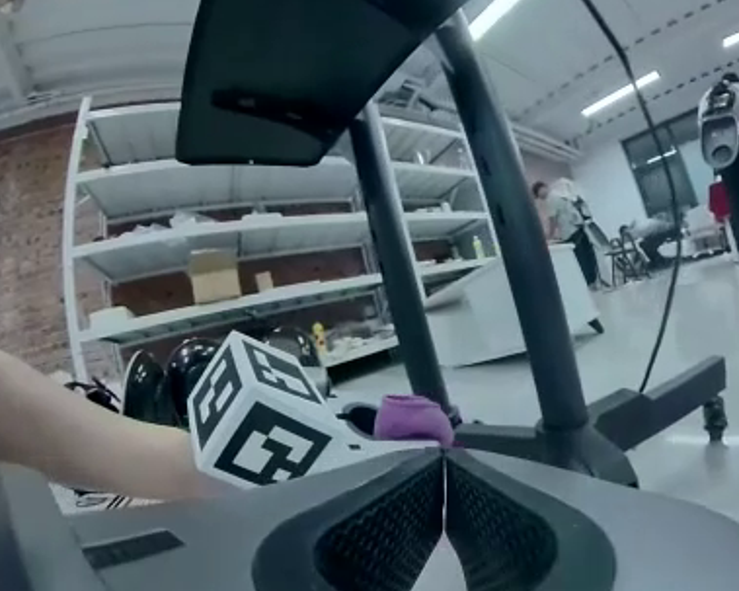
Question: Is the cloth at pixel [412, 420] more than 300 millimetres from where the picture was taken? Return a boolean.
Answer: False

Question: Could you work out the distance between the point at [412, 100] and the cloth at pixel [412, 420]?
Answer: 3584 millimetres

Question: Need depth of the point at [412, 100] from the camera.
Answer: 2970 millimetres

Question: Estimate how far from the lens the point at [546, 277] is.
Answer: 250 millimetres

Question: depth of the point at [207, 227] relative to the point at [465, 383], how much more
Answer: 556 millimetres

